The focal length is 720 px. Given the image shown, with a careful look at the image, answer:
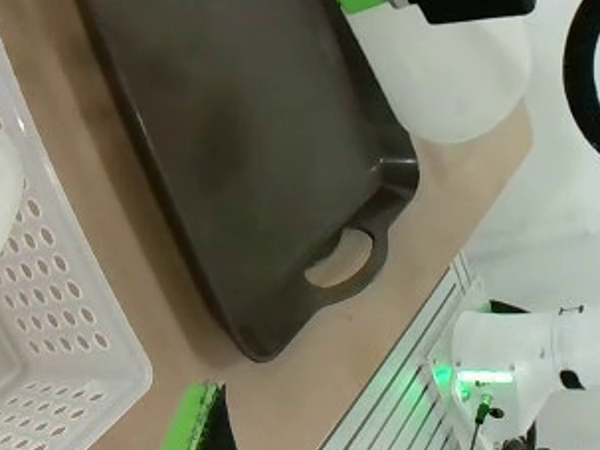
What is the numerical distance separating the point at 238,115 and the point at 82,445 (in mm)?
270

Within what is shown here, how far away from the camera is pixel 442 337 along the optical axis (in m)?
1.00

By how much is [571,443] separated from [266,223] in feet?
4.62

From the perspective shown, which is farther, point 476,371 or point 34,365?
point 476,371

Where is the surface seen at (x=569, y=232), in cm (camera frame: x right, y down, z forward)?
(69.6, 2.6, 177.0)

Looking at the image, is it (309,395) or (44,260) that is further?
(309,395)

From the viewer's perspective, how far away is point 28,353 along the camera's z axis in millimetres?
311

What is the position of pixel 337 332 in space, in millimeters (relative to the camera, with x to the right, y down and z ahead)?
(27, 80, 530)

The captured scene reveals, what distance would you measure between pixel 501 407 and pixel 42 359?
0.86 metres

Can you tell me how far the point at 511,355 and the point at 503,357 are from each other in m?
0.01

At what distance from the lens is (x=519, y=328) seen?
98.4 cm

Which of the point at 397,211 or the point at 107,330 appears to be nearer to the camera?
the point at 107,330

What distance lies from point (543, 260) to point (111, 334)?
67.25 inches

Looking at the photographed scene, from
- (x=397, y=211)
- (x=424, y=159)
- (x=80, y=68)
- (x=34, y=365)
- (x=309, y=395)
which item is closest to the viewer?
(x=34, y=365)

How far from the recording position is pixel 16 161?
0.25m

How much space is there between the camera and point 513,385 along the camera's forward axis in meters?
0.99

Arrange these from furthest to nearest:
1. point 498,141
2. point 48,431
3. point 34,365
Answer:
point 498,141, point 34,365, point 48,431

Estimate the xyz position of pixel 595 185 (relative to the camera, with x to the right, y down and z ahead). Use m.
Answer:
(0.739, -0.095, 1.694)

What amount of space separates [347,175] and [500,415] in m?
0.64

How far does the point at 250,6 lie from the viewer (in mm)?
498

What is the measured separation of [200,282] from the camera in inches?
16.19

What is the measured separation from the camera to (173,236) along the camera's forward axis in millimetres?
408

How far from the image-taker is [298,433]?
1.542ft
